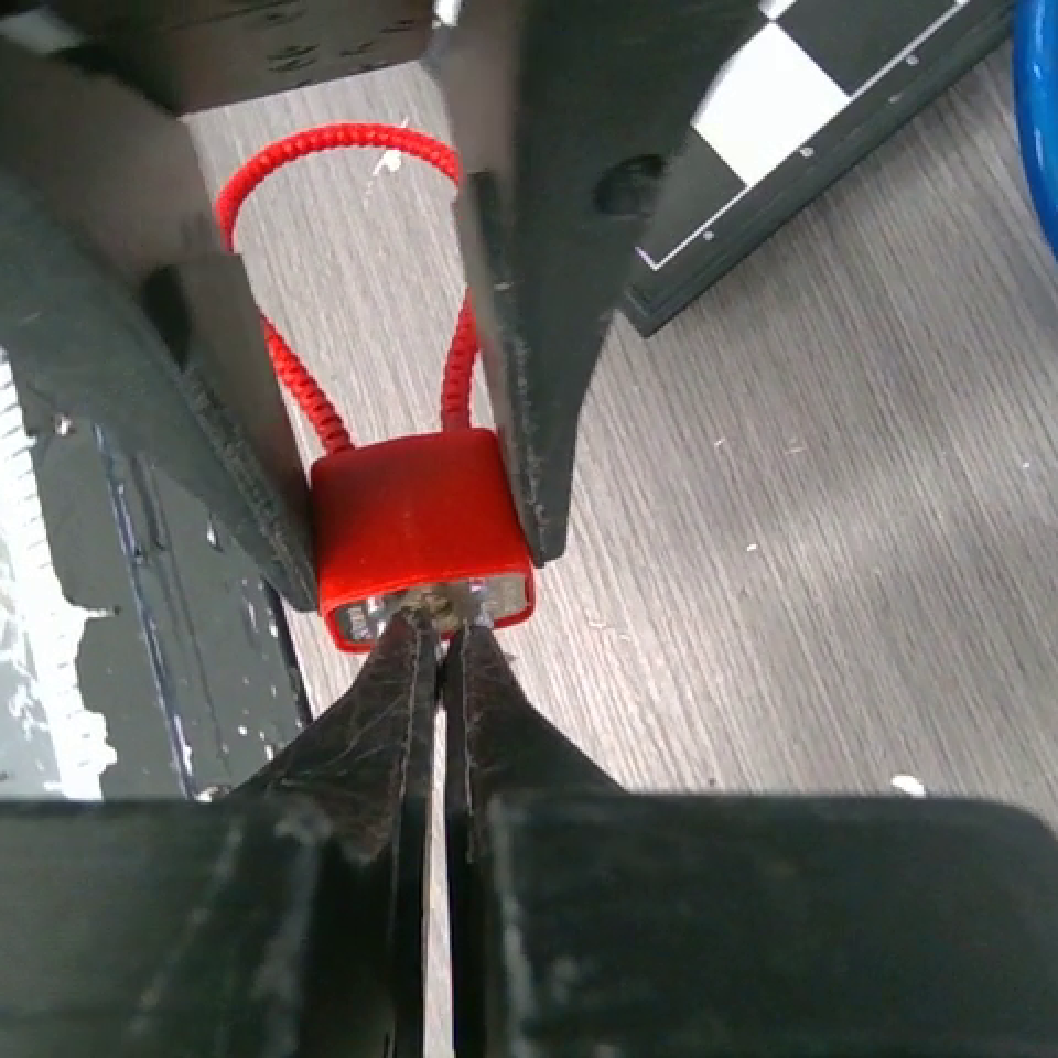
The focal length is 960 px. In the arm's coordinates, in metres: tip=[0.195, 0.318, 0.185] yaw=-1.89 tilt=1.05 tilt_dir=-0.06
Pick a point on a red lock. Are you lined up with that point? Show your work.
Red lock: at (422, 545)
Where the gripper would land if it went straight down: (672, 638)
Offset right in the image ≈ -0.003 m
Offset up in the image ≈ 0.015 m
Image right, in the arm's axes = (cos(yaw), sin(yaw)) = (cos(-1.89), sin(-1.89)) = (-0.314, -0.949)
Image up, in the arm's axes = (-sin(yaw), cos(yaw)) = (0.949, -0.314)
Move = offset right × image right + offset up × image up = -0.003 × (-0.314, -0.949) + 0.015 × (0.949, -0.314) = (0.015, -0.002) m
Target = tip + move = (0.195, 0.318) + (0.015, -0.002) = (0.210, 0.316) m
Distance to move = √(0.015² + (-0.002)²) = 0.015 m
Lined up (within 0.02 m)? 0.015 < 0.02, so yes
